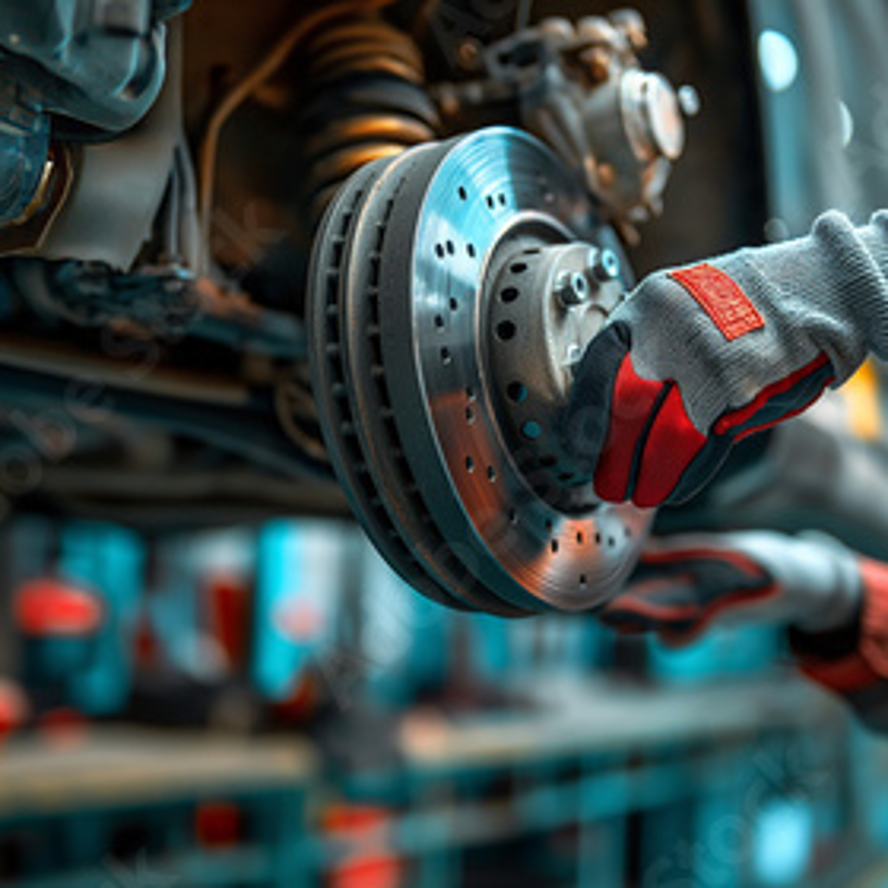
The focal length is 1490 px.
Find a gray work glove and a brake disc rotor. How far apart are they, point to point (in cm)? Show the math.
Gray work glove: at (743, 350), depth ≈ 75.3 cm
Brake disc rotor: at (467, 372), depth ≈ 88.2 cm
Gap in the image plane ≈ 14.6 cm
Depth gap = 88.2 − 75.3 = 12.9 cm
Straight-line distance = √(gap in the image plane² + depth gap²) = √(14.6² + 12.9²) = 19.5 cm
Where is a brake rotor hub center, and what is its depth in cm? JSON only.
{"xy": [547, 347], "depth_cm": 88.5}
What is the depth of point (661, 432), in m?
0.811
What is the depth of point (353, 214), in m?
0.875
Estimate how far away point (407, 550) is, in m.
0.874
